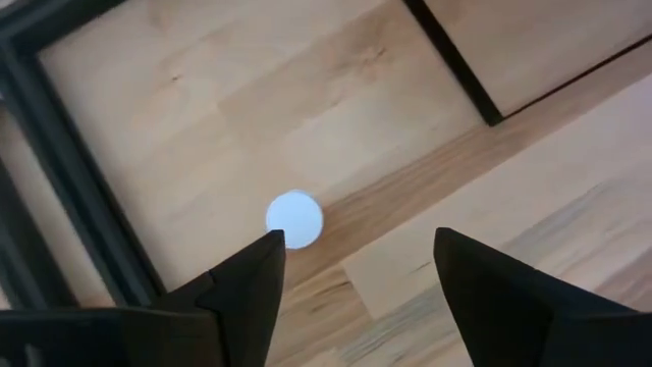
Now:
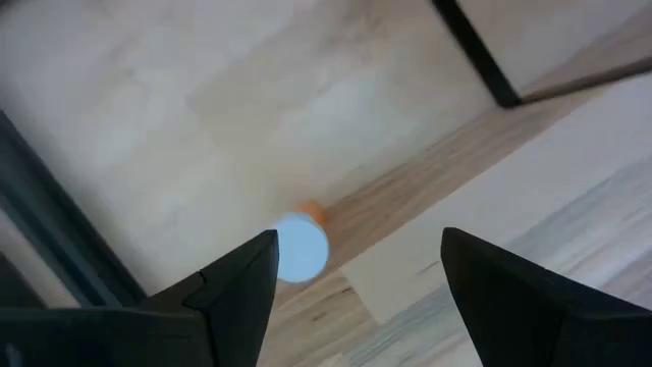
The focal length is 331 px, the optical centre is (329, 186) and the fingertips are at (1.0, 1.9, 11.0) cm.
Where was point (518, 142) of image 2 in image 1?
[504, 155]
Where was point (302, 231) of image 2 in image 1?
[299, 204]
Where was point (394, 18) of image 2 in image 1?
[398, 49]
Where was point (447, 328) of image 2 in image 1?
[440, 329]
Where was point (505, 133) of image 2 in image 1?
[492, 147]
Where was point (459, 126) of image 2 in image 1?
[451, 140]
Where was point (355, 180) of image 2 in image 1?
[357, 181]
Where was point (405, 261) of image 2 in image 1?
[401, 259]
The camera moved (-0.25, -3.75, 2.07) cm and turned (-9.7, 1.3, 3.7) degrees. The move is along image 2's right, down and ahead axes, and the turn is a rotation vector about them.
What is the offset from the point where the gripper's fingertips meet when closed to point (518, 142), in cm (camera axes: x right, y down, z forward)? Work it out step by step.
Same point in image 1: (504, 155)
Lens distortion: small
Corrected for the turn = (504, 155) rotated by (9.7, -1.3, -3.7) degrees = (496, 86)
Parallax in y = 86 - 142 = -56 px
Pixels from centre = 86 - 186 = -100 px
Depth = (focal length * move down - pixels from centre * move ahead) / parallax = (331 * (-3.75) - (-100) * 2.07) / (-56) = (-1241.25 - (-207)) / (-56) = -1034.25 / (-56) = 18.5 cm
Right of the camera = (x - centre x) * depth / focal length = (518 - 329) * 18.5 / 331 = 10.6 cm
Down from the camera = (y - centre y) * depth / focal length = (142 - 186) * 18.5 / 331 = -2.5 cm
From the fingertips = (right, down, depth) - fingertips = (10.6, -2.5, 18.5) - (1.0, 1.9, 11.0) = (9.6, -4.4, 7.5) cm
If I closed now, would that point be between the fingertips? no
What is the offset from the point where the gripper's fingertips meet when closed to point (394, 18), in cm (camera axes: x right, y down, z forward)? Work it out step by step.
Same point in image 1: (398, 49)
Lens distortion: small
Corrected for the turn = (398, 49) rotated by (9.7, -1.3, -3.7) degrees = (385, -26)
Parallax in y = -26 - 18 = -44 px
Pixels from centre = -26 - 186 = -212 px
Depth = (focal length * move down - pixels from centre * move ahead) / parallax = (331 * (-3.75) - (-212) * 2.07) / (-44) = (-1241.25 - (-438.84)) / (-44) = -802.41 / (-44) = 18.2 cm
Right of the camera = (x - centre x) * depth / focal length = (394 - 329) * 18.2 / 331 = 3.6 cm
Down from the camera = (y - centre y) * depth / focal length = (18 - 186) * 18.2 / 331 = -9.2 cm
From the fingertips = (right, down, depth) - fingertips = (3.6, -9.2, 18.2) - (1.0, 1.9, 11.0) = (2.6, -11.1, 7.2) cm
If I closed now, would that point be between the fingertips? no
